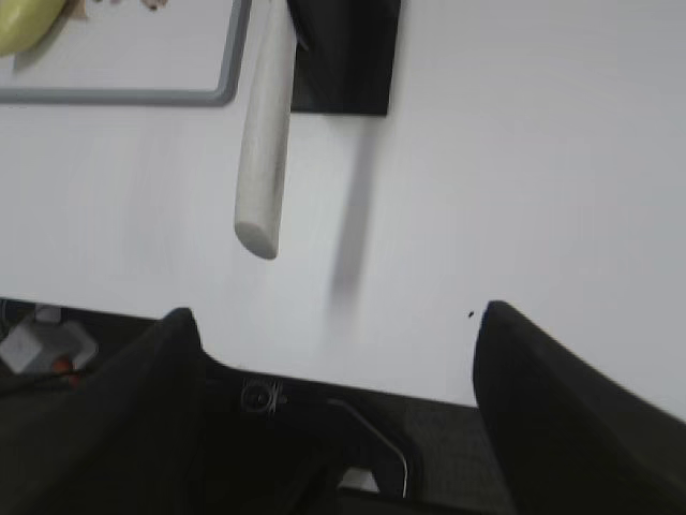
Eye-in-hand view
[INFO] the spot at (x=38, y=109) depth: 0.413 m
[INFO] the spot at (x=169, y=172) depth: 0.380 m
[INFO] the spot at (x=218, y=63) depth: 0.390 m
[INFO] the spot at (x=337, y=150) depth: 0.363 m
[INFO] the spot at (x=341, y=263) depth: 0.342 m
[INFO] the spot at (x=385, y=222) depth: 0.344 m
